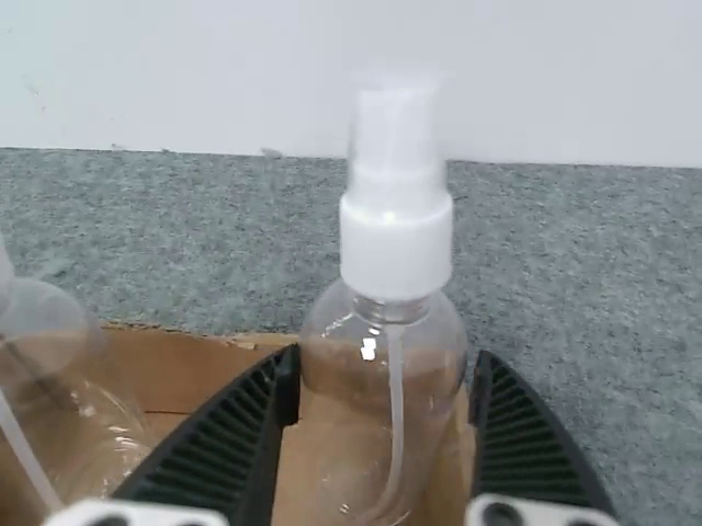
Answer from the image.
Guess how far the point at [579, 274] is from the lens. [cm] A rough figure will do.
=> The depth is 32 centimeters.
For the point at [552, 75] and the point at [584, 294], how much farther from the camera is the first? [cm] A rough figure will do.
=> I'd say 6 centimeters.
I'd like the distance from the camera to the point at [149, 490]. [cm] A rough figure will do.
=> Depth: 8 centimeters.
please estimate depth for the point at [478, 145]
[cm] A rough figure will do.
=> Somewhere near 41 centimeters.
